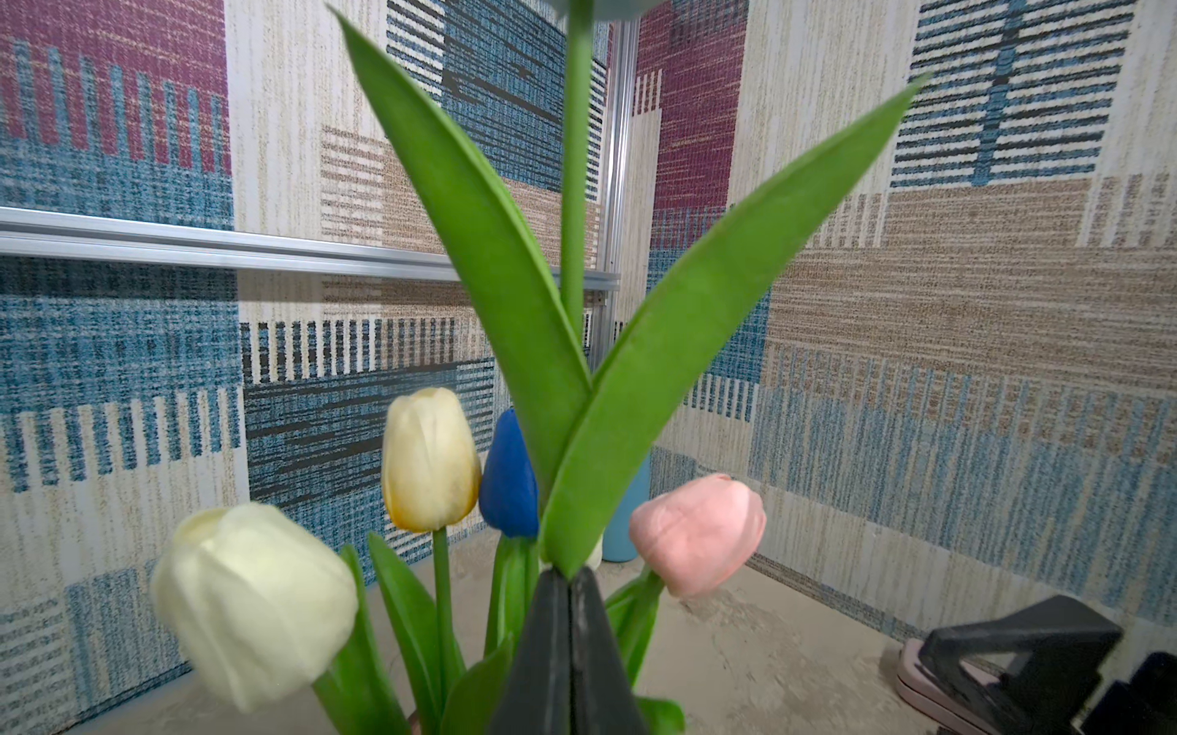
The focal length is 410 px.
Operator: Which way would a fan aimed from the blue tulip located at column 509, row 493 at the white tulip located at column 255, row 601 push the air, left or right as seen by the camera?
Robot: left
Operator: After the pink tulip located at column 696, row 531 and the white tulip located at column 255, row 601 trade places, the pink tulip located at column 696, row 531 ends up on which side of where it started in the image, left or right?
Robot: left
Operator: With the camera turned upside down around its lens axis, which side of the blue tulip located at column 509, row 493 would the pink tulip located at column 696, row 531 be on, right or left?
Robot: left
